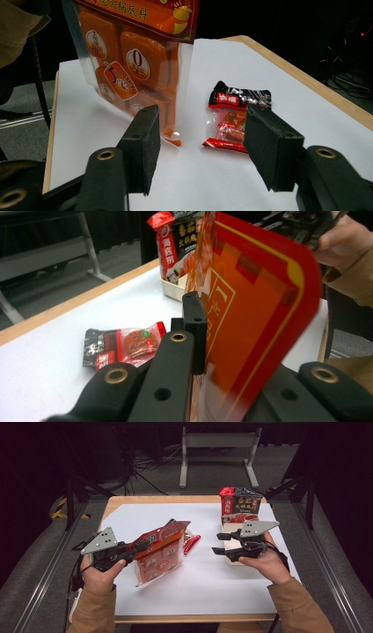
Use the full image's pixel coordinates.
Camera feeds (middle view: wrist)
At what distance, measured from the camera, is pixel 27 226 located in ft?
5.153

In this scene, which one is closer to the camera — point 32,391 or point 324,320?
point 32,391

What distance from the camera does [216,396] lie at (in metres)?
0.076

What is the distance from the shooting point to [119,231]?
233.0 cm

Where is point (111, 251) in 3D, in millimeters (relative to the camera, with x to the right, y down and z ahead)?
(-903, -789, 2311)

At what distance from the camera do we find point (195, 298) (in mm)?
123

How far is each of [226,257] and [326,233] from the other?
0.271m

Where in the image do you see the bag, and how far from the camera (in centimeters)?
(258, 307), 5.4 centimeters

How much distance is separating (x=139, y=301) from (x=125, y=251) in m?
2.101

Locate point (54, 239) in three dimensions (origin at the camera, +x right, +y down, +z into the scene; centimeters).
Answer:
(-122.1, -71.7, 175.8)

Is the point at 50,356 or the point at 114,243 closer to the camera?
the point at 50,356

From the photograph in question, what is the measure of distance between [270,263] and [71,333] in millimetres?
435

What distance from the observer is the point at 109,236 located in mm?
2258

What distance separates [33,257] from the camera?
144.4 centimetres

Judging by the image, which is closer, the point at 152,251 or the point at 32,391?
the point at 32,391

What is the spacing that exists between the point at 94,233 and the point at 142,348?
2.231m

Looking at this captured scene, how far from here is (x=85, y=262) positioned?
2.098 meters

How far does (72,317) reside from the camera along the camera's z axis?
0.433 meters
